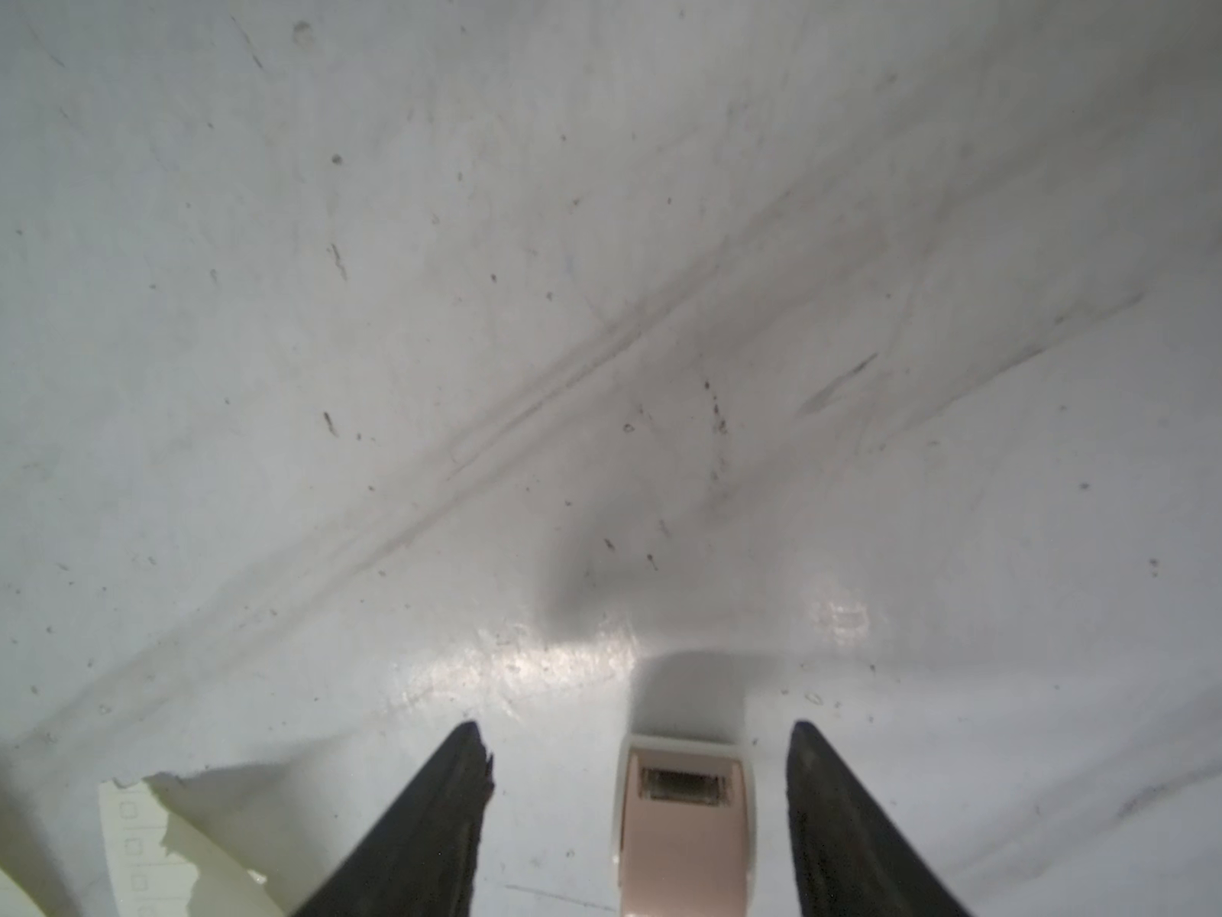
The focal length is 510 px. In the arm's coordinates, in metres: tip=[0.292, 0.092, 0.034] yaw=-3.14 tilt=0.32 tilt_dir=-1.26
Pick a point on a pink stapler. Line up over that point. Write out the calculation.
Pink stapler: pixel (682, 824)
Spot straight below the gripper: (647, 680)
Error right in the image ≈ 0.009 m
Error up in the image ≈ -0.015 m
Image right, in the arm's axes = (cos(yaw), sin(yaw)) = (cos(-3.14), sin(-3.14)) = (-1.000, -0.002)
Image up, in the arm's axes = (-sin(yaw), cos(yaw)) = (0.002, -1.000)
Move = error right × image right + error up × image up = 0.009 × (-1.000, -0.002) + (-0.015) × (0.002, -1.000) = (-0.009, 0.015) m
Target = tip + move = (0.292, 0.092) + (-0.009, 0.015) = (0.283, 0.107) m
Distance to move = √((-0.009)² + 0.015²) = 0.017 m
Lined up before the move (within 0.02 m)? 0.017 < 0.02, so yes
